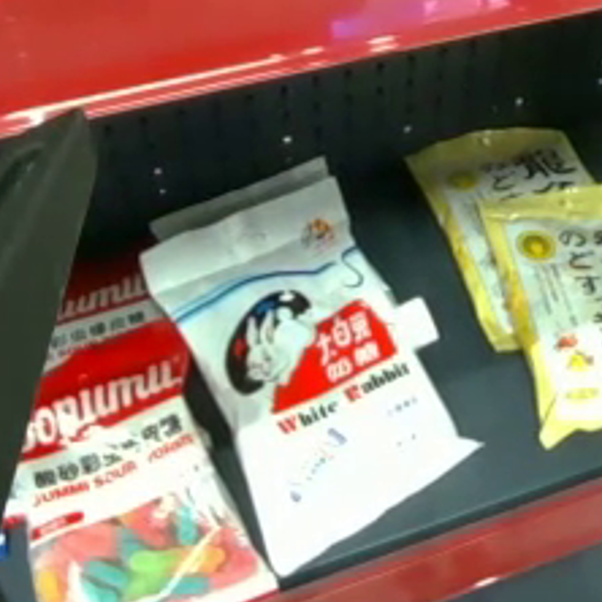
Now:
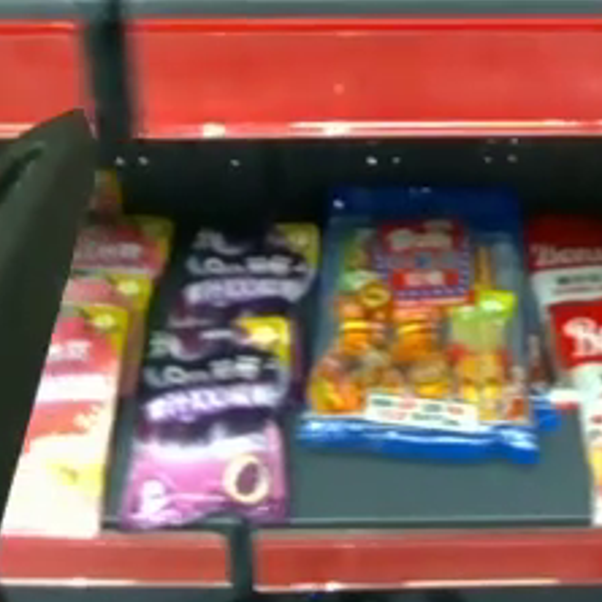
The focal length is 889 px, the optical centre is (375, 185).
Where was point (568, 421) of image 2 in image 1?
[15, 541]
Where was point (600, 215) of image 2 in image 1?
[78, 259]
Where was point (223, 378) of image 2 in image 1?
out of view
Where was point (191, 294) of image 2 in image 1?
out of view
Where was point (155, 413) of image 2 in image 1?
out of view
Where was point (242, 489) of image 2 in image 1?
out of view
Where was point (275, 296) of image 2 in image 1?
out of view
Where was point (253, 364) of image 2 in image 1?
out of view
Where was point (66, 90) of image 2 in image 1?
out of view
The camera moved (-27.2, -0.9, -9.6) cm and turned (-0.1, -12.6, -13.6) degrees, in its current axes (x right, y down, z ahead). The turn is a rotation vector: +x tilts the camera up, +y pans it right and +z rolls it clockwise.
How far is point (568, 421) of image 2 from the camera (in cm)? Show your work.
In image 1: (15, 541)
Lens distortion: small
With the camera's turn undone = (15, 541) rotated by (0.1, 12.6, 13.6) degrees = (159, 449)
Parallax in x = 159 - 568 = -409 px
Pixels from centre = 159 - 375 = -216 px
Depth = (focal length * move right - pixels from centre * move ahead) / parallax = (889 * (-27.2) - (-216) * (-9.6)) / (-409) = (-24180.8 - 2073.6) / (-409) = -26254.4 / (-409) = 64.2 cm
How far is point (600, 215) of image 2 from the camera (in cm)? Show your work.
In image 1: (78, 259)
Lens distortion: small
With the camera's turn undone = (78, 259) rotated by (0.1, 12.6, 13.6) degrees = (274, 208)
Parallax in x = 274 - 600 = -326 px
Pixels from centre = 274 - 375 = -101 px
Depth = (focal length * move right - pixels from centre * move ahead) / parallax = (889 * (-27.2) - (-101) * (-9.6)) / (-326) = (-24180.8 - 969.6) / (-326) = -25150.4 / (-326) = 77.1 cm
